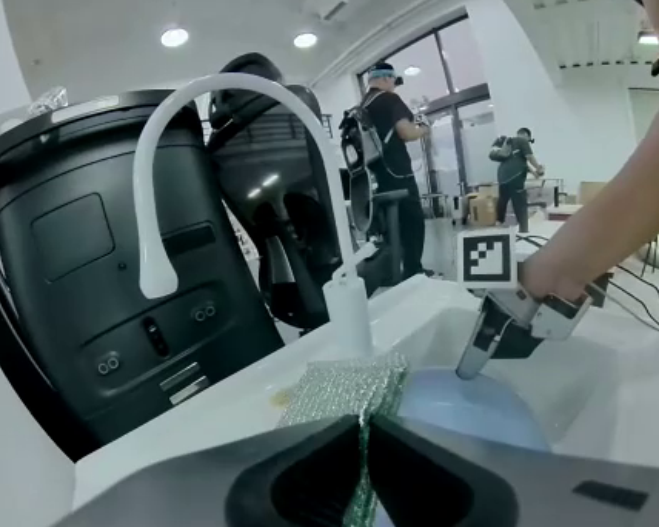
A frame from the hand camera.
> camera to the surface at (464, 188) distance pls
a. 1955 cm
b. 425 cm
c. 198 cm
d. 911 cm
b
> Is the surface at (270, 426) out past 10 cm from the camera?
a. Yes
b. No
a
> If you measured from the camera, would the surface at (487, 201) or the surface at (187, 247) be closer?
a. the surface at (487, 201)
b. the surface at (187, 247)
b
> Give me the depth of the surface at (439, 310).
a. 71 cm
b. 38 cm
b
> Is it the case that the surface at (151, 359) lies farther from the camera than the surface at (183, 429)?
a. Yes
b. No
a
